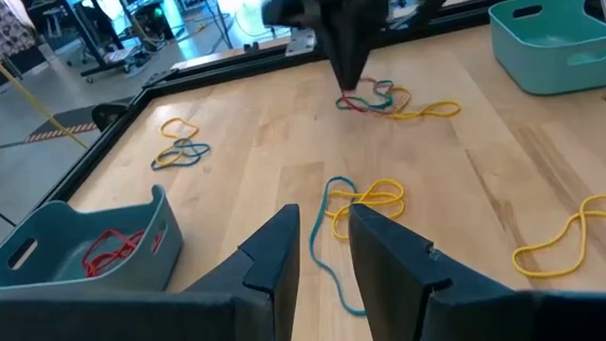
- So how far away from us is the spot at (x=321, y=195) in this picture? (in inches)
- ~13.5 in.
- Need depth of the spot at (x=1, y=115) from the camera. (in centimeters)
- ~395.6 cm.
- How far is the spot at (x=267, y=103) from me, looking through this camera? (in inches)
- ~20.8 in.
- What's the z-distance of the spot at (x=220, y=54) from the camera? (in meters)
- ~0.727 m.
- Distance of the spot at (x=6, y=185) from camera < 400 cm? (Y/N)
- Y.
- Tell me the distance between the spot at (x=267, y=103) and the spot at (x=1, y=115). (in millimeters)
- ~4929 mm.
